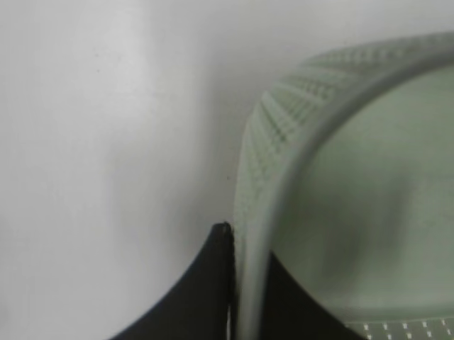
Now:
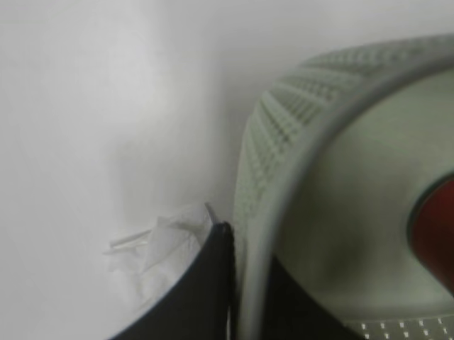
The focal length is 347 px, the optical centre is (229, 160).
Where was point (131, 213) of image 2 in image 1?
hidden
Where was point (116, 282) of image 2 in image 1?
hidden
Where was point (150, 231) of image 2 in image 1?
hidden
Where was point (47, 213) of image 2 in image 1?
[143, 238]
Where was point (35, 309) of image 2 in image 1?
[115, 325]
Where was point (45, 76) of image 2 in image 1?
[166, 116]
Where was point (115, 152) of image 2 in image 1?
[216, 188]
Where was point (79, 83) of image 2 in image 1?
[195, 124]
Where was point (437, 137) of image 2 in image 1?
out of view
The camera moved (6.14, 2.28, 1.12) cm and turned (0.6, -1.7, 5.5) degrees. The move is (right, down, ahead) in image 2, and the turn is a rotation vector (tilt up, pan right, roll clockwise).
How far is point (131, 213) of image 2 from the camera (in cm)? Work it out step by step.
In image 1: hidden, so can't triangulate
Depth by eye ≈ 19.9 cm
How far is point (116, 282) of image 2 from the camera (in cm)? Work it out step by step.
In image 1: hidden, so can't triangulate
Depth by eye ≈ 20.8 cm
